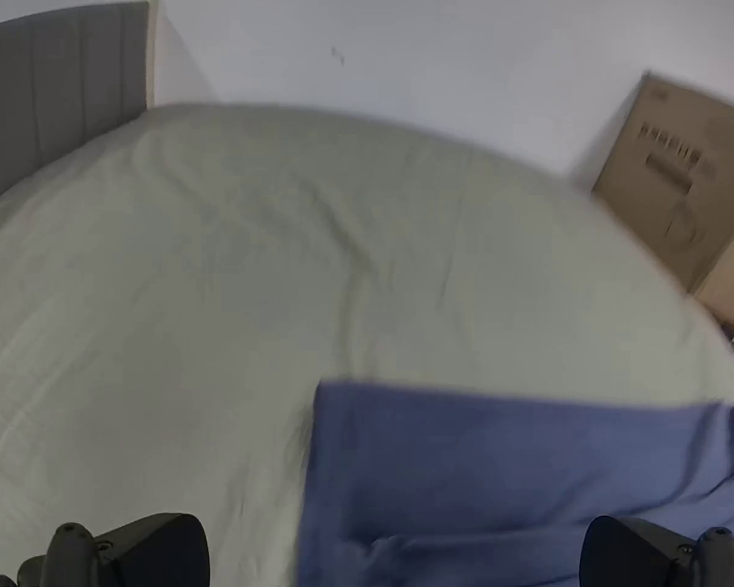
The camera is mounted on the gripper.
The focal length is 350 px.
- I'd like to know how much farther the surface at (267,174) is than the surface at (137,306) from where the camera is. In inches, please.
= 9.3
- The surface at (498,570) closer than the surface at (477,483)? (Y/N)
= Y
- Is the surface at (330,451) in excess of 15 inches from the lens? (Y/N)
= N
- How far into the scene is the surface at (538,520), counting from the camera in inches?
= 7.1
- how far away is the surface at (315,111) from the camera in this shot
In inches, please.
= 36.3
